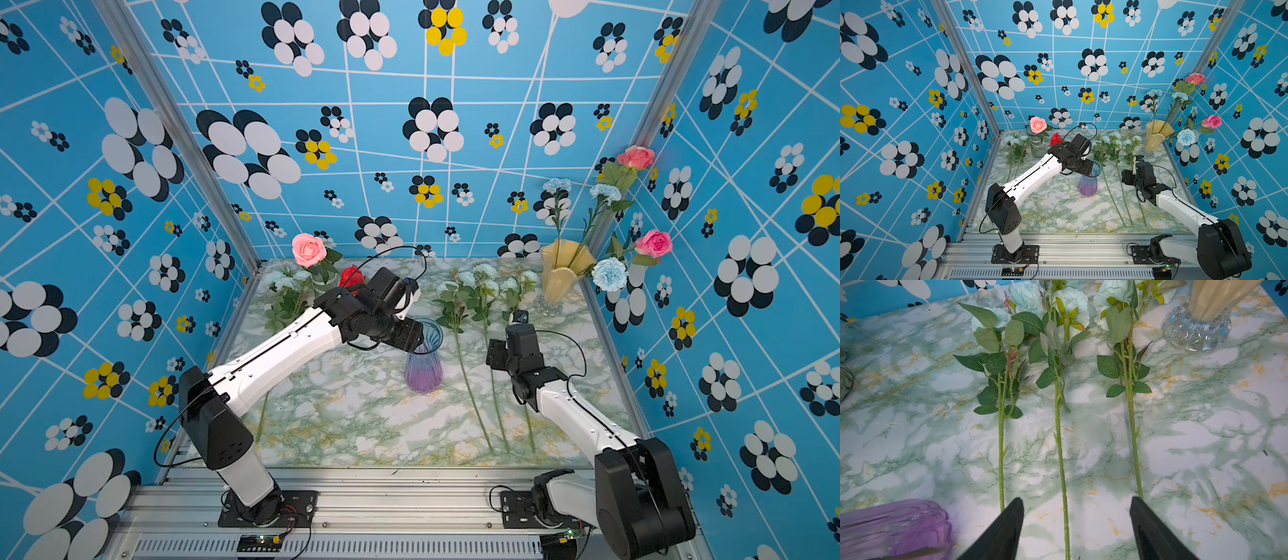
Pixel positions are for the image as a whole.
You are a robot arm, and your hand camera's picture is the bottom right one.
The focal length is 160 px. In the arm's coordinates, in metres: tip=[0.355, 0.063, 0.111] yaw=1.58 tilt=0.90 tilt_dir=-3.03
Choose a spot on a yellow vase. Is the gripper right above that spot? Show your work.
Yellow vase: pixel (1198, 328)
Spot straight below the gripper: (1084, 500)
Gap right in the image ≈ 0.174 m
Gap up in the image ≈ 0.215 m
Image right, in the arm's axes = (cos(yaw), sin(yaw)) = (cos(1.58), sin(1.58)) = (-0.009, 1.000)
Image up, in the arm's axes = (-sin(yaw), cos(yaw)) = (-1.000, -0.009)
Move = gap right × image right + gap up × image up = 0.174 × (-0.009, 1.000) + 0.215 × (-1.000, -0.009) = (-0.217, 0.172) m
New position = tip + move = (0.355, 0.063) + (-0.217, 0.172) = (0.138, 0.235) m
Length of the move = √((-0.217)² + 0.172²) = 0.277 m
Lined up (within 0.02 m)? 0.277 ≥ 0.02, so no
